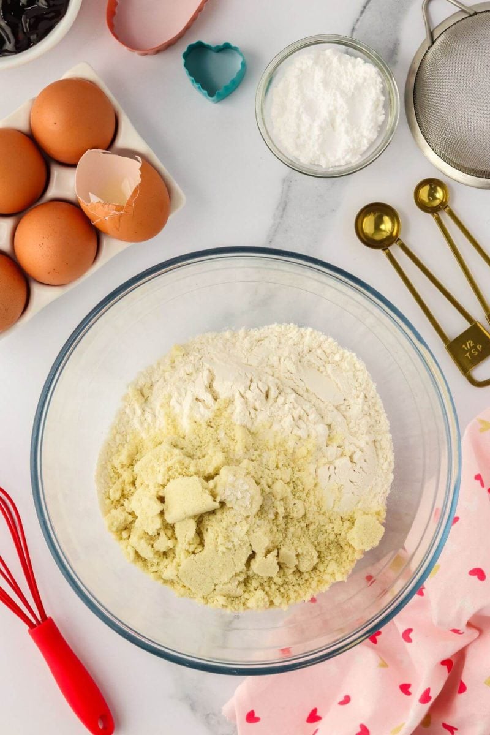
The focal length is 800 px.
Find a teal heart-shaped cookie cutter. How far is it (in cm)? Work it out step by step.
Location: (211, 70)
Edge pixels: (184, 52), (239, 83)
Size in pixels = √((239 - 184)² + (83 - 52)²) = 63 px
Physical size ≈ 3.3 cm
Depth = focal length · physical size / size in pixels = 800 · 3.3 / 63 = 41.9 cm
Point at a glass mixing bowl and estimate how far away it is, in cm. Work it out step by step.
Location: (179, 321)
Edge pixels: (87, 318), (408, 598)
Size in pixels = √((408 - 87)² + (598 - 318)²) = 426 px
Physical size ≈ 22.1 cm
Depth = focal length · physical size / size in pixels = 800 · 22.1 / 426 = 41.5 cm
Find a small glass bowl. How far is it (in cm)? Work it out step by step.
Location: (278, 73)
Edge pixels: (255, 98), (399, 109)
Size in pixels = √((399 - 255)² + (109 - 98)²) = 144 px
Physical size ≈ 7.4 cm
Depth = focal length · physical size / size in pixels = 800 · 7.4 / 144 = 41.1 cm
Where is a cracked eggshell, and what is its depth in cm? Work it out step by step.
Location: (122, 195)
Edge pixels: (80, 158), (162, 228)
Size in pixels = √((162 - 80)² + (228 - 158)²) = 108 px
Physical size ≈ 5.1 cm
Depth = focal length · physical size / size in pixels = 800 · 5.1 / 108 = 37.8 cm
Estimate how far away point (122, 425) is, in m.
0.401
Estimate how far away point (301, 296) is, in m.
0.426
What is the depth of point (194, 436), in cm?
38.4
